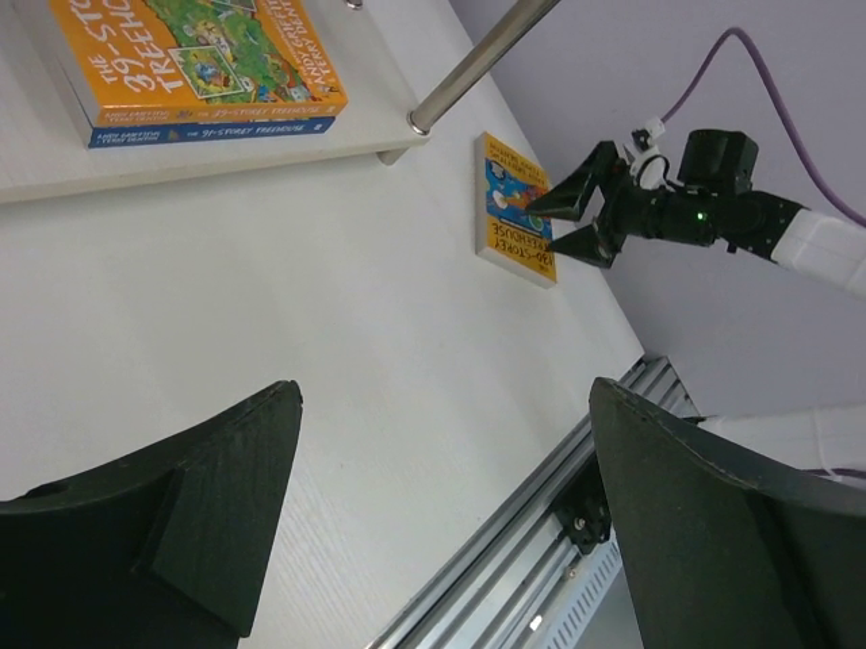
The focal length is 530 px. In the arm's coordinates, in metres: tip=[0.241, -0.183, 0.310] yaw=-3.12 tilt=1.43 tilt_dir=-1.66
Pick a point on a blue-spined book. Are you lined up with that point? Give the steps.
Blue-spined book: at (160, 134)
Spot straight below the gripper: (182, 526)
Error right in the picture ≈ -0.093 m
Error up in the picture ≈ 0.236 m
Picture right, in the arm's axes = (cos(yaw), sin(yaw)) = (cos(-3.12), sin(-3.12)) = (-1.000, -0.022)
Picture up, in the arm's axes = (-sin(yaw), cos(yaw)) = (0.022, -1.000)
Move = error right * picture right + error up * picture up = -0.093 * (-1.000, -0.022) + 0.236 * (0.022, -1.000) = (0.098, -0.234) m
New position = tip + move = (0.241, -0.183) + (0.098, -0.234) = (0.339, -0.417) m
Length of the move = sqrt(0.098^2 + (-0.234)^2) = 0.254 m
Lined up (within 0.02 m)? 0.254 >= 0.02, so no
